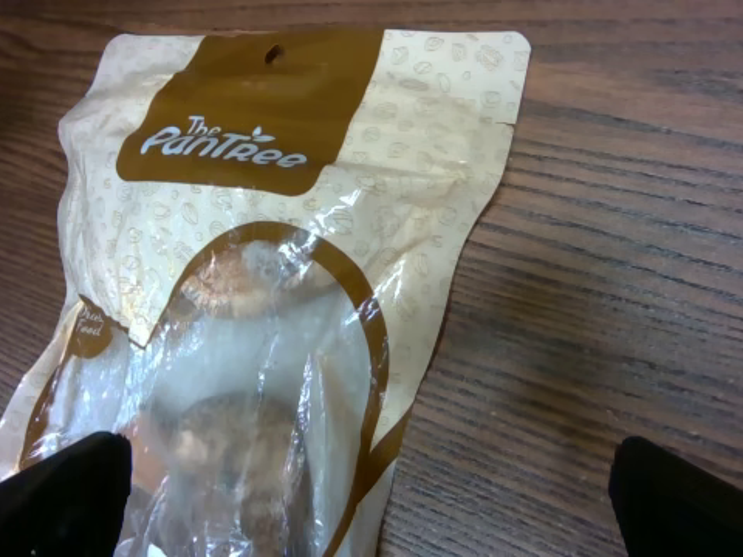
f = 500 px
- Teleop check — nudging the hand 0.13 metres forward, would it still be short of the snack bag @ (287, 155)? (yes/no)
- no
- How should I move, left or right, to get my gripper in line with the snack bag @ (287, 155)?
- left
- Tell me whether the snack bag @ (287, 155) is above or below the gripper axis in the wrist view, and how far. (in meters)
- up by 0.043 metres
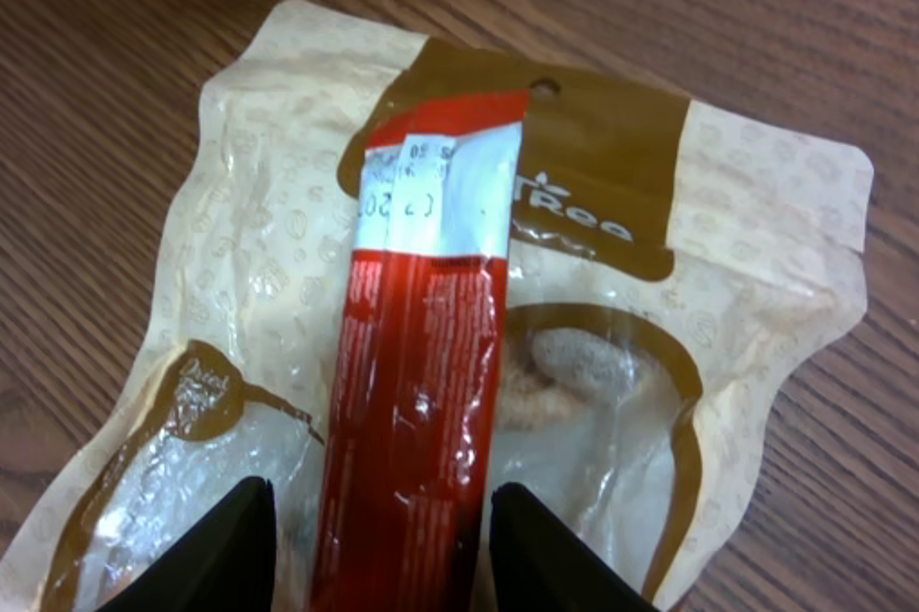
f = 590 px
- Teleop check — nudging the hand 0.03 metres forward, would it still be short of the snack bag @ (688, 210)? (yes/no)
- yes
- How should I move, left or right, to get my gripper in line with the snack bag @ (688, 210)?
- right
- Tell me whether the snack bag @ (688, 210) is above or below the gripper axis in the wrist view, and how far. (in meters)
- up by 0.035 metres
